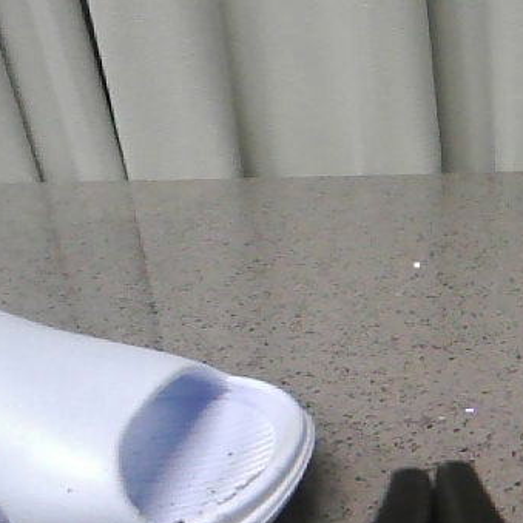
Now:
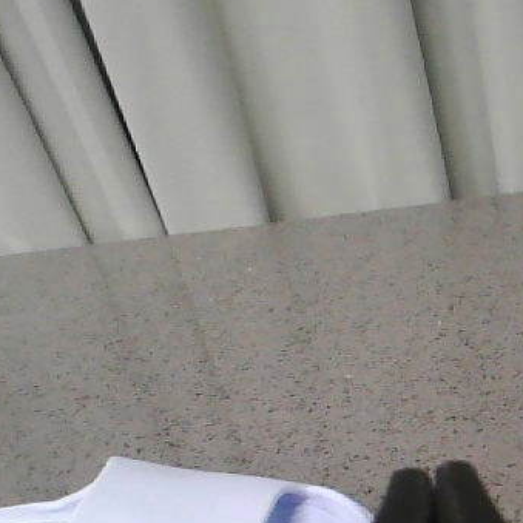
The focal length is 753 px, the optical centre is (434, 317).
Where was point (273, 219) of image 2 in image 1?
[247, 175]
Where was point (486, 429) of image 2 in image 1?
[460, 358]
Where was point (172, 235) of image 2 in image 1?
[132, 180]
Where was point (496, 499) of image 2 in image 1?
[463, 422]
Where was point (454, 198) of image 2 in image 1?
[446, 171]
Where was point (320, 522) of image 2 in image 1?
[236, 416]
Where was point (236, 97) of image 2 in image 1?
[222, 33]
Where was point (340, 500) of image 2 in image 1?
[265, 389]
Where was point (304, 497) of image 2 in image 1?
[222, 390]
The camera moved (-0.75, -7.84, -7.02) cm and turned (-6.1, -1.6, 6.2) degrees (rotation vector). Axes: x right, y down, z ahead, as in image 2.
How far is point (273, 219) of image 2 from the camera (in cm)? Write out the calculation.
In image 1: (247, 175)
Lens distortion: small
With the camera's turn undone = (247, 175) rotated by (6.1, 1.6, -6.2) degrees = (246, 112)
Disparity in y = 112 - 219 = -107 px
Pixels from centre = 112 - 317 = -205 px
Depth = (focal length · move down - pixels from centre · move ahead) / disparity = (753 · (-7.84) - (-205) · (-7.02)) / (-107) = (-5903.52 - 1439.1) / (-107) = -7342.62 / (-107) = 68.6 cm
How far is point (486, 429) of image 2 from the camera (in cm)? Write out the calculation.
In image 1: (460, 358)
Lens distortion: small
With the camera's turn undone = (460, 358) rotated by (6.1, 1.6, -6.2) degrees = (481, 274)
Disparity in y = 274 - 429 = -155 px
Pixels from centre = 274 - 317 = -43 px
Depth = (focal length · move down - pixels from centre · move ahead) / disparity = (753 · (-7.84) - (-43) · (-7.02)) / (-155) = (-5903.52 - 301.86) / (-155) = -6205.38 / (-155) = 40.0 cm
